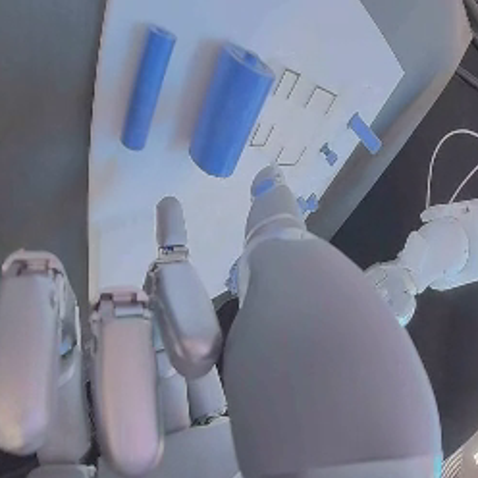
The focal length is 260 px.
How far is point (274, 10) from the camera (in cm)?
12.5
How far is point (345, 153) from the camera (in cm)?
35.0
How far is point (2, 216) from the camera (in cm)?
11.1
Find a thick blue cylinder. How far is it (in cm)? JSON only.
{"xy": [239, 87], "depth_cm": 12.3}
